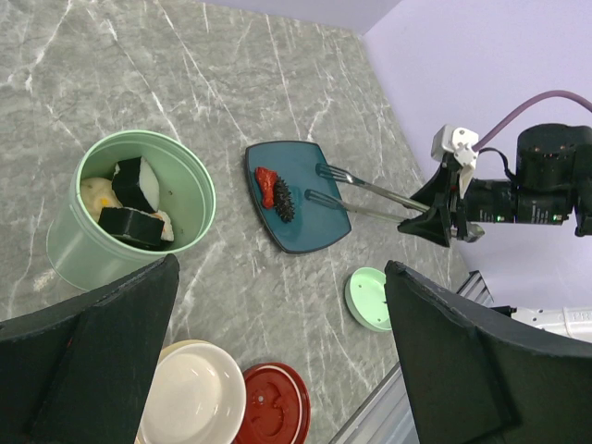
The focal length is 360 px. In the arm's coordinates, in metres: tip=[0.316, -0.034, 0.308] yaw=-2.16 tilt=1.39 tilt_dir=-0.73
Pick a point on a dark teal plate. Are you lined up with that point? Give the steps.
Dark teal plate: at (317, 227)
Where the gripper would land if it went straight down: (108, 343)
Error right in the picture ≈ 0.270 m
Error up in the picture ≈ 0.208 m
Picture right, in the arm's axes = (cos(yaw), sin(yaw)) = (cos(-2.16), sin(-2.16)) = (-0.556, -0.831)
Picture up, in the arm's axes = (-sin(yaw), cos(yaw)) = (0.831, -0.556)
Move = error right × picture right + error up × picture up = 0.270 × (-0.556, -0.831) + 0.208 × (0.831, -0.556) = (0.023, -0.340) m
Goal = tip + move = (0.316, -0.034) + (0.023, -0.340) = (0.339, -0.374) m
Distance to move = √(0.023² + (-0.340)²) = 0.341 m
Lined up (within 0.02 m)? 0.341 ≥ 0.02, so no
